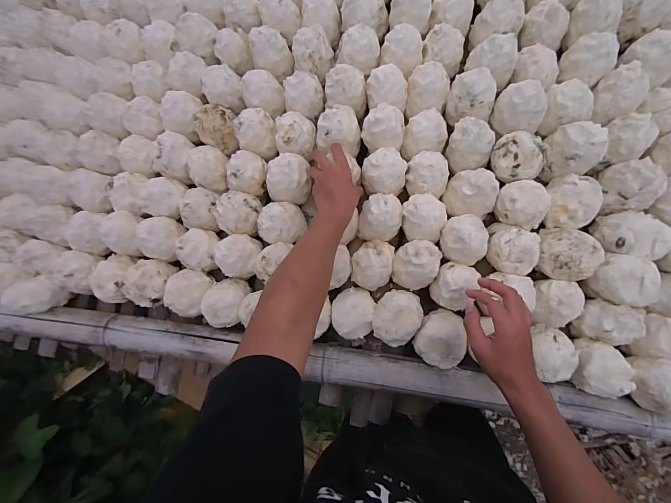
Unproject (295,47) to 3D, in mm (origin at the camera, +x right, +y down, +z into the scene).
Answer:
(-80, -407, 671)

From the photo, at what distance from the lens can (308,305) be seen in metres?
0.41

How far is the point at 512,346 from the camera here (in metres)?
0.45

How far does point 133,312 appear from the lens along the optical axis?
779 mm

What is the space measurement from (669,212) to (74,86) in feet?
3.89

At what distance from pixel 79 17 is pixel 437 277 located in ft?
3.13

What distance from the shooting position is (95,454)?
1.27m

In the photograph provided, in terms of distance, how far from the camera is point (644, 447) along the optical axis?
1.08 m

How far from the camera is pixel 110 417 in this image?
131.3 cm

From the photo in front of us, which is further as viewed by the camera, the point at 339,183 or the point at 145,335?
the point at 145,335

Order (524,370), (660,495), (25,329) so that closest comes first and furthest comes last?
(524,370)
(25,329)
(660,495)

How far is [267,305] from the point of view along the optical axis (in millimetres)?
376

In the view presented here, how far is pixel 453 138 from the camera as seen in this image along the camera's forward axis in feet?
2.05

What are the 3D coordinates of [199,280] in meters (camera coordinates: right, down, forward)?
(-0.267, 0.057, 0.658)

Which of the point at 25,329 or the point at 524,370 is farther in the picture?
the point at 25,329

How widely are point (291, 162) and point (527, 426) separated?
0.55 m

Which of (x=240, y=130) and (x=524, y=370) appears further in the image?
(x=240, y=130)

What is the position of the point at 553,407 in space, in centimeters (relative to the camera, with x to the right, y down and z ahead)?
(27.0, 19.4, 41.5)

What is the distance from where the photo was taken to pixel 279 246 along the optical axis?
2.131 feet

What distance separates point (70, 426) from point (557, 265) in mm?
1657

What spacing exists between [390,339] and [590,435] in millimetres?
1040

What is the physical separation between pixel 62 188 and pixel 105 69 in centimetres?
26.4

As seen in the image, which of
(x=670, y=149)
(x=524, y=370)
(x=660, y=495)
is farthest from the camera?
(x=660, y=495)
